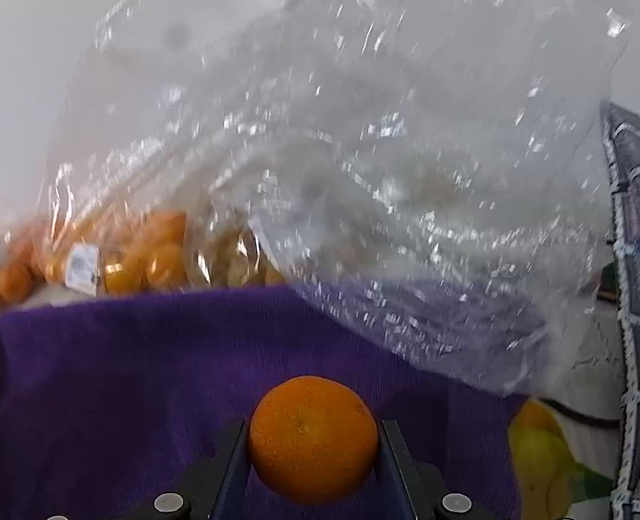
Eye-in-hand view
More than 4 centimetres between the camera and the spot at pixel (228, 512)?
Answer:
Yep
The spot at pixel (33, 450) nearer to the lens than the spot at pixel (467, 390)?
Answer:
Nope
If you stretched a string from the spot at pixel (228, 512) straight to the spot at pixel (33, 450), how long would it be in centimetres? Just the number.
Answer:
17.9
